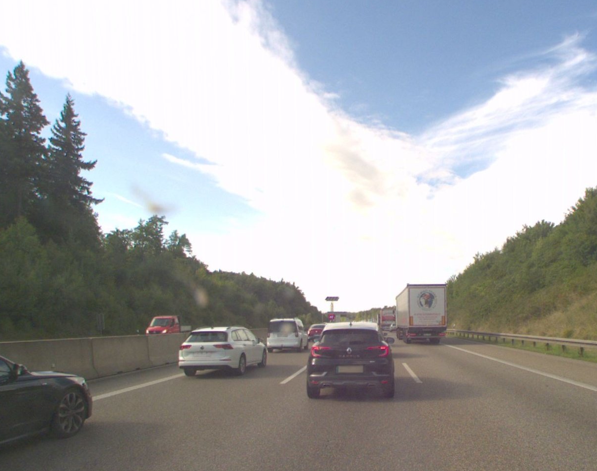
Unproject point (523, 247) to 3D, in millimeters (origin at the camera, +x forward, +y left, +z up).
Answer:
(62631, -31019, -1588)

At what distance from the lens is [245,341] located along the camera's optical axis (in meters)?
15.0

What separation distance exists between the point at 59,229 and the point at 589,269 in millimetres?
77842

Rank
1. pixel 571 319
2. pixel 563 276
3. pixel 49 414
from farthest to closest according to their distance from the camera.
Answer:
pixel 563 276 → pixel 571 319 → pixel 49 414

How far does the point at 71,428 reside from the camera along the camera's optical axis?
6775mm

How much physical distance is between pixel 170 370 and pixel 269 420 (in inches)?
392

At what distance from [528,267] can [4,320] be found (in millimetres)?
52303

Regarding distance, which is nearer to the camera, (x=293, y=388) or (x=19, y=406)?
(x=19, y=406)

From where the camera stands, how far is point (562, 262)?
1831 inches

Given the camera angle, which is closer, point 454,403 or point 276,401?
point 454,403

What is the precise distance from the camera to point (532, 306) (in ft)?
129

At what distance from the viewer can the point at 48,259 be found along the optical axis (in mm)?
59274

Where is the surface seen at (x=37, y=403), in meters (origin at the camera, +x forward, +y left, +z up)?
(6.24, 3.23, -2.12)

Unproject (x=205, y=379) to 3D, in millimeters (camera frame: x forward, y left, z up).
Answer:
(13404, 2555, -4016)

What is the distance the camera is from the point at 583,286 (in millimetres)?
33165

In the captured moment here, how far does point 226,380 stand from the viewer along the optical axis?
12.9m

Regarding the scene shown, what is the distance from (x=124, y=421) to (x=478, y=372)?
9671 mm

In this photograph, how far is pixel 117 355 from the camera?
1582 cm

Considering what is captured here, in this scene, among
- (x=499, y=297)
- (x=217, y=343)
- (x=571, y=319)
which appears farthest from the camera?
(x=499, y=297)

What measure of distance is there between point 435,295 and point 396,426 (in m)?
24.7

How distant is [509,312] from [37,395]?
144 ft

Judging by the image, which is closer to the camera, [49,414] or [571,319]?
[49,414]

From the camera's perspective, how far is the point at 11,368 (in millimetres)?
6082
